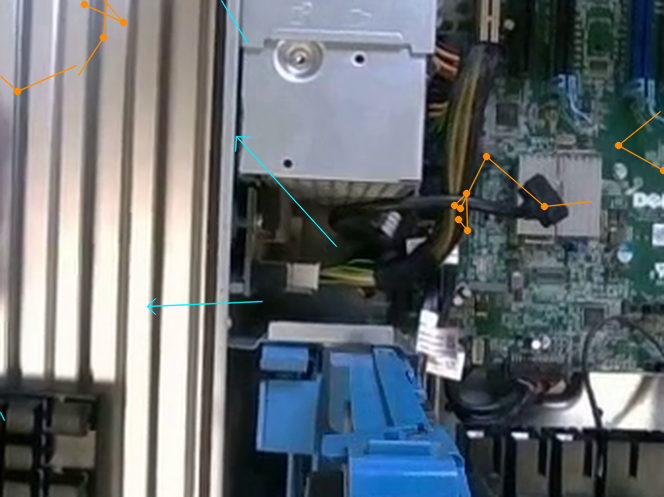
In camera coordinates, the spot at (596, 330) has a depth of 0.412 m.
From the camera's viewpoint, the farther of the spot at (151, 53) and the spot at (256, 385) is the spot at (151, 53).
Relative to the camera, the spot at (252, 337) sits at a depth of 0.298 m.
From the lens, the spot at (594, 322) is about 0.413 m away.
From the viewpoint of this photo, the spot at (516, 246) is 0.413 m away.
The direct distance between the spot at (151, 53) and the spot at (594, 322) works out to 0.286 m.
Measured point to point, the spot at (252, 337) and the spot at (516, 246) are 0.177 m apart.
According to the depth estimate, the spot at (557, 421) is 0.421 m from the camera.
